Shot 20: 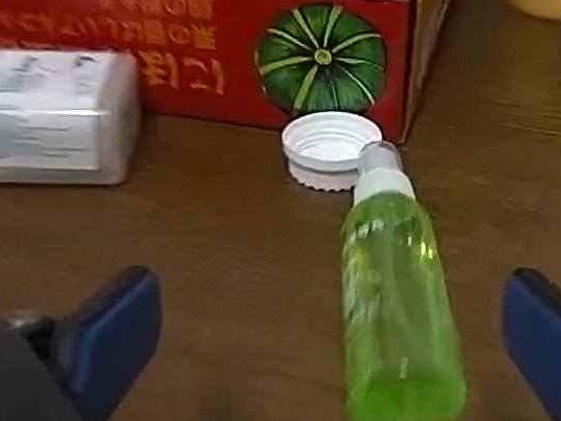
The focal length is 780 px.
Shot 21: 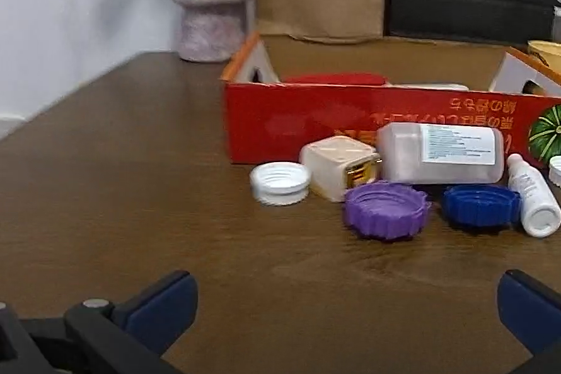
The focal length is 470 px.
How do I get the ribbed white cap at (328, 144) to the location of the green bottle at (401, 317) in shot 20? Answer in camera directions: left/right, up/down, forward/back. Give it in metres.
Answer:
Right by 0.021m; down by 0.042m; back by 0.112m.
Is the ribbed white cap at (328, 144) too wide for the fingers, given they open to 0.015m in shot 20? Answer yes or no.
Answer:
Yes.
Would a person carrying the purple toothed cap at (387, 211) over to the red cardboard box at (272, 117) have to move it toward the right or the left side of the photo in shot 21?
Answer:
Left.
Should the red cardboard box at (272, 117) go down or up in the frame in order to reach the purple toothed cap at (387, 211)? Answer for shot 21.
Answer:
Down.
